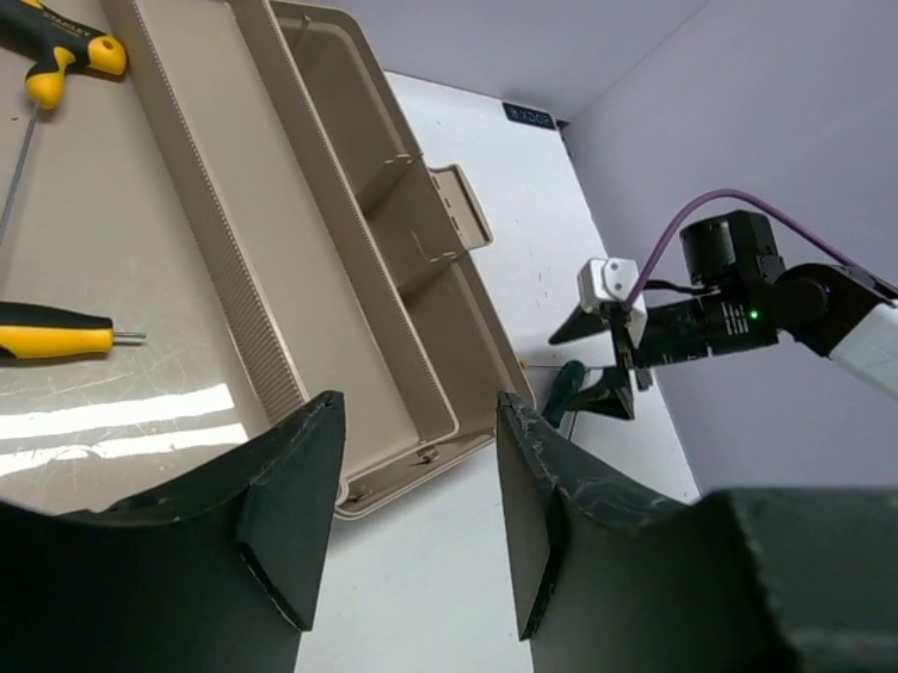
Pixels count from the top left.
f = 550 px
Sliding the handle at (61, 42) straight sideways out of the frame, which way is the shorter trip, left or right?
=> left
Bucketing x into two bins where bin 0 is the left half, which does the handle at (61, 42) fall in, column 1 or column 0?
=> column 0
